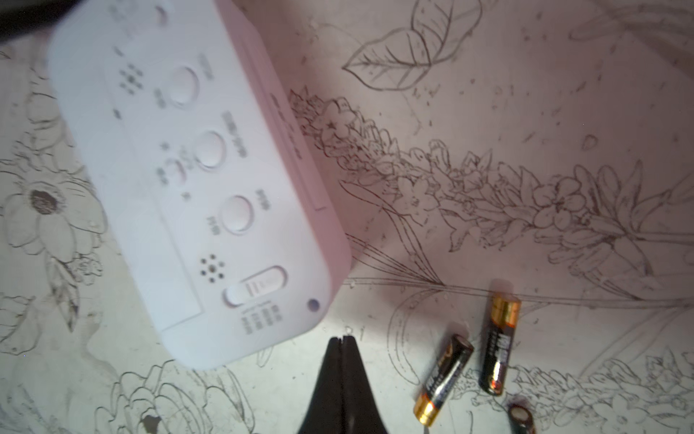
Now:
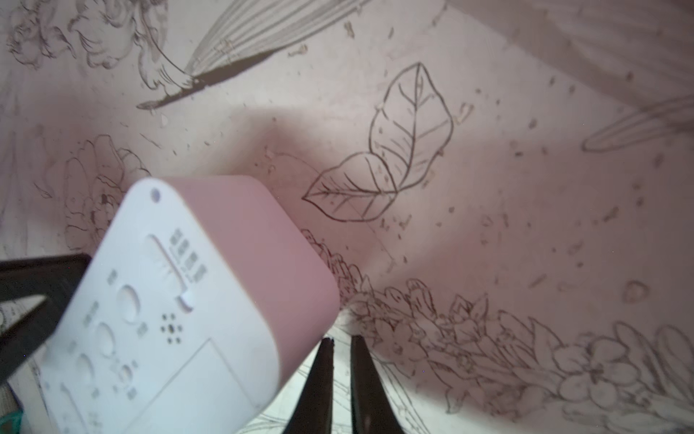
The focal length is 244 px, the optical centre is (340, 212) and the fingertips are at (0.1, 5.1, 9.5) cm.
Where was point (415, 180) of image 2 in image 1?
[446, 55]
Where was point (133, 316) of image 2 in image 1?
[188, 97]
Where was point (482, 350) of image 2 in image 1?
[483, 195]
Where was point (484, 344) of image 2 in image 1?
[485, 190]
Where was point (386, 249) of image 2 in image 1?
[415, 114]
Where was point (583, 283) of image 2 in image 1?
[558, 137]
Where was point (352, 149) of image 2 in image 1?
[396, 25]
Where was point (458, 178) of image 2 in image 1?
[481, 55]
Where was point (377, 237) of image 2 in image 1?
[408, 104]
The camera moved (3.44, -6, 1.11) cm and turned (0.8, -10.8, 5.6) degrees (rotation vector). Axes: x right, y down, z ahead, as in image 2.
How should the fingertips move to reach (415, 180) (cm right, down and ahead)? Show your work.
Match in image 1: (446, 55)
Lens distortion: small
With the camera's turn undone = (446, 55) rotated by (-0.8, 10.8, -5.6) degrees = (487, 31)
Parallax in y = 31 − 180 = -149 px
Pixels from centre = 31 − 212 = -181 px
Depth = (focal length × move down − pixels from centre × move ahead) ÷ parallax = (244 × (-6) − (-181) × 1.11) ÷ (-149) = (-1464 − (-200.91)) ÷ (-149) = -1263.09 ÷ (-149) = 8.5 cm
Right of the camera = (x − centre x) × depth ÷ focal length = (415 − 340) × 8.5 ÷ 244 = 2.6 cm
Down from the camera = (y − centre y) × depth ÷ focal length = (180 − 212) × 8.5 ÷ 244 = -1.1 cm
From the fingertips = (right, down, depth) − fingertips = (2.6, -1.1, 8.5) − (0.1, 5.1, 9.5) = (2.5, -6.2, -1.0) cm
Between the fingers? no
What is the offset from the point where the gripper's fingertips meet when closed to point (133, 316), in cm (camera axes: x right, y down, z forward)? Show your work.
Match in image 1: (188, 97)
Lens distortion: small, but non-square pixels can throw off triangulation
Depth ≈ 8.2 cm
Right of the camera ≈ -6.9 cm
Down from the camera ≈ 3.2 cm
From the fingertips = (right, down, depth) − fingertips = (-6.9, 3.2, 8.2) − (0.1, 5.1, 9.5) = (-7.0, -1.9, -1.3) cm
Between the fingers? no
